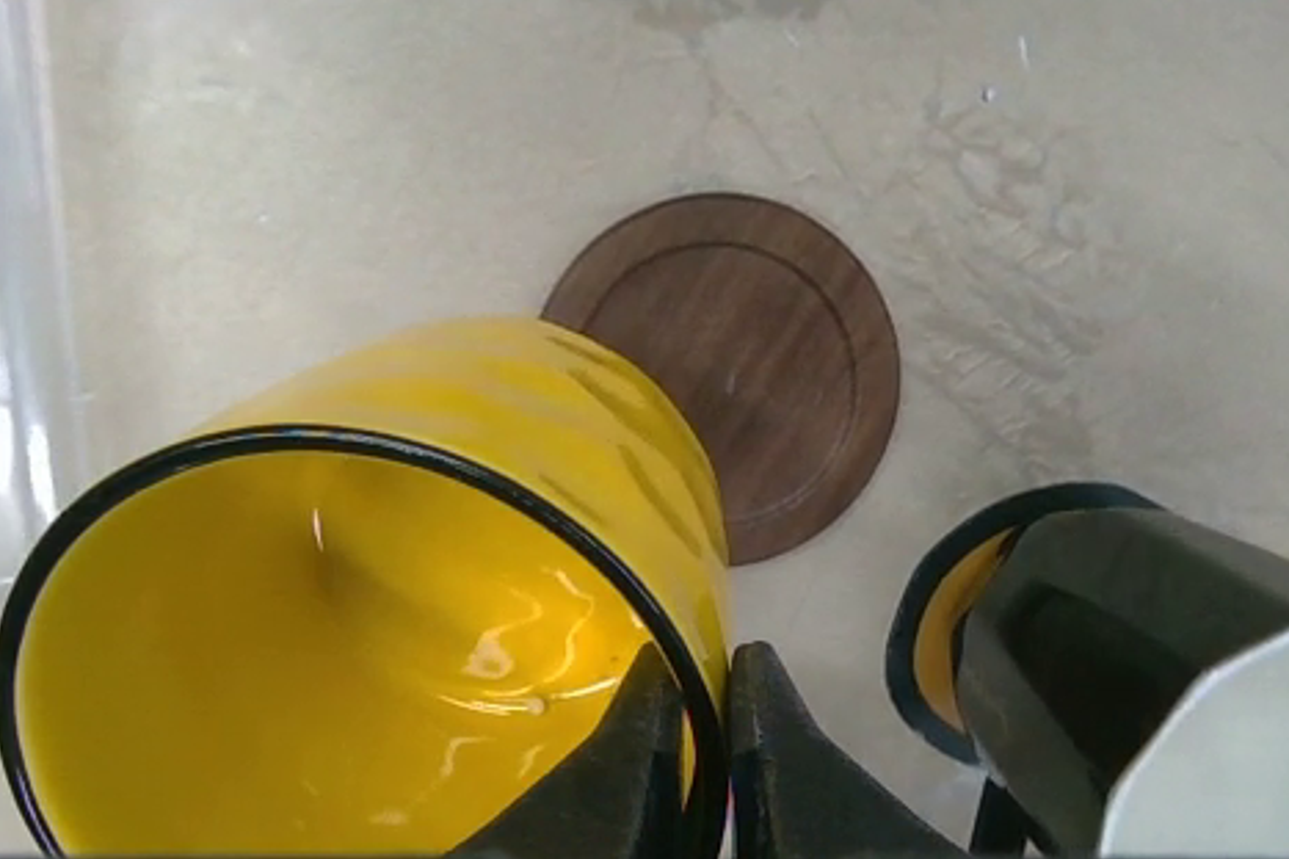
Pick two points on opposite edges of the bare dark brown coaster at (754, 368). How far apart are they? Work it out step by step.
Actual size ~ 8.6 cm
Edges: (642, 210), (857, 494)
Size in the image = sqrt((857 - 642)**2 + (494 - 210)**2) = 356 px
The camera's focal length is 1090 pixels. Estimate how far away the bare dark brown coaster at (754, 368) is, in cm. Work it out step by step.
Depth = focal length * actual size / size in the image = 1090 * 8.6 / 356 = 26.3 cm
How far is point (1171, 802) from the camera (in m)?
0.184
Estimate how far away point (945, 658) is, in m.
0.295
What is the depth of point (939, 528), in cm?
28.6
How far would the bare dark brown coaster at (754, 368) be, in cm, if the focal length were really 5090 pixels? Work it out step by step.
Depth = focal length * actual size / size in the image = 5090 * 8.6 / 356 = 123.0 cm
